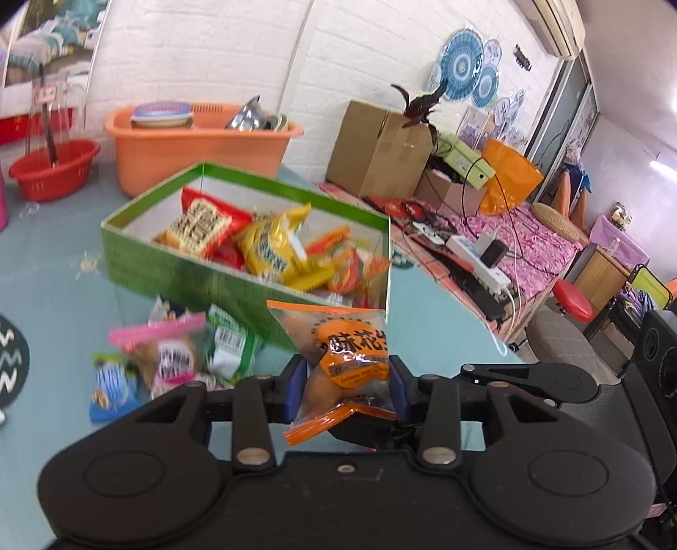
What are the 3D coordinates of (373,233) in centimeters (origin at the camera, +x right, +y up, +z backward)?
(3.5, 7.6, -41.5)

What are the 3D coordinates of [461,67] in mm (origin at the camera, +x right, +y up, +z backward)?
(420, 814, -885)

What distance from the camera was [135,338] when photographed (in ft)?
0.579

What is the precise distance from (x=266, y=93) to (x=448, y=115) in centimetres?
74.8

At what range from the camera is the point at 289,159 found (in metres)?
0.773

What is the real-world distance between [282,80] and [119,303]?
2.006ft

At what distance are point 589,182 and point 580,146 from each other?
42.0cm

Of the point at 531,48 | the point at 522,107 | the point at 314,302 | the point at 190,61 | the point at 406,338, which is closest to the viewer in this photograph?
the point at 314,302

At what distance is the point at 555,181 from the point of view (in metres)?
2.235

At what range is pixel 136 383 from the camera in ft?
0.598

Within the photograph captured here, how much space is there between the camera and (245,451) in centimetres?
6.0

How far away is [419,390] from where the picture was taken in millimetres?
101

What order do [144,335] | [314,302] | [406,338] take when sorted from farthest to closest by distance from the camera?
[406,338], [314,302], [144,335]

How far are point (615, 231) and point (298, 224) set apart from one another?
2.684m

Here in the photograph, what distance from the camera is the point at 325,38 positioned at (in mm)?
571

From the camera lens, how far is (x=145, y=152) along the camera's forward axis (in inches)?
12.80

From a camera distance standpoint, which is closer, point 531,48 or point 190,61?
point 190,61

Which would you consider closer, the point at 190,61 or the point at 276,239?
the point at 276,239

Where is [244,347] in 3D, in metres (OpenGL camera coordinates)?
(-0.076, -0.042, -0.224)

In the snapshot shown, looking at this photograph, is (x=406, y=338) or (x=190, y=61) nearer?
(x=406, y=338)

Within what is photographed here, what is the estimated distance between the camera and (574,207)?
238.1cm

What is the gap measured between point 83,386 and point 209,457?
0.713 feet

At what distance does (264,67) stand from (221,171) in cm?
36.6
